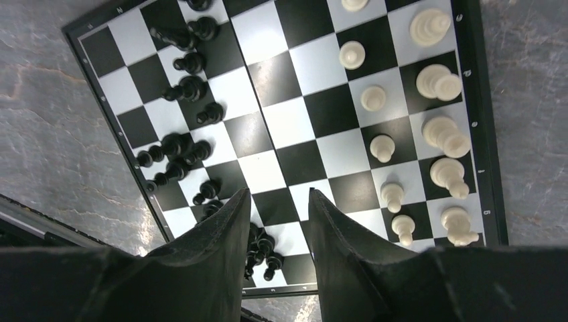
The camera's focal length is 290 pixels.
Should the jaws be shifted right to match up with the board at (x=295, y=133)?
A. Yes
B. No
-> A
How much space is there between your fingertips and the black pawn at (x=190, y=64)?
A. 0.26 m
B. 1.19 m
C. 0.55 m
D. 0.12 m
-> D
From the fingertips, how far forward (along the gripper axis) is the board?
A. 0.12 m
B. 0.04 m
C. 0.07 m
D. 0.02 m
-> C
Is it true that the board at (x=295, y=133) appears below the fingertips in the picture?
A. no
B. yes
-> A
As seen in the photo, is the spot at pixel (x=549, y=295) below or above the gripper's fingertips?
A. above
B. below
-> B
